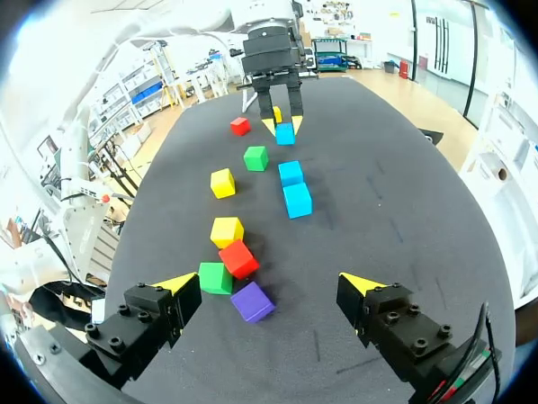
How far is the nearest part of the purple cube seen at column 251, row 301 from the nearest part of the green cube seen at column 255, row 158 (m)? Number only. 0.189
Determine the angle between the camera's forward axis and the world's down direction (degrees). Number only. 40
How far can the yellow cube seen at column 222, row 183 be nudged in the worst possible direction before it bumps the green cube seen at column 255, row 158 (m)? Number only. 0.032
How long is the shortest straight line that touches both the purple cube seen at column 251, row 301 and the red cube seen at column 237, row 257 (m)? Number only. 0.021
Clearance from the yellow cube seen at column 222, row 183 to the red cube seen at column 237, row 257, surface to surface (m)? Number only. 0.102
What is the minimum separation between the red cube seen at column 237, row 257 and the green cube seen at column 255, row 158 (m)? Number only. 0.143
